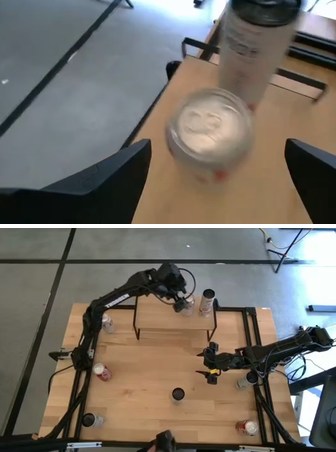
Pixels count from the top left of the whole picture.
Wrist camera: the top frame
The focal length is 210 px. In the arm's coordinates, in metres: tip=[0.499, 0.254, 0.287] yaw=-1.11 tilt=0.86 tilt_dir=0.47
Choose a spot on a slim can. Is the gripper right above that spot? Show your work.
Slim can: pixel (255, 48)
Spot straight below the gripper: (206, 202)
Offset right in the picture ≈ 0.033 m
Offset up in the picture ≈ 0.075 m
Picture right, in the arm's axes = (cos(yaw), sin(yaw)) = (cos(-1.11), sin(-1.11)) = (0.445, -0.896)
Picture up, in the arm's axes = (-sin(yaw), cos(yaw)) = (0.896, 0.445)
Move = offset right × picture right + offset up × picture up = 0.033 × (0.445, -0.896) + 0.075 × (0.896, 0.445) = (0.082, 0.004) m
New position = tip + move = (0.499, 0.254) + (0.082, 0.004) = (0.581, 0.258) m
Distance to move = √(0.082² + 0.004²) = 0.082 m
Lined up (within 0.02 m)? 0.082 ≥ 0.02, so no
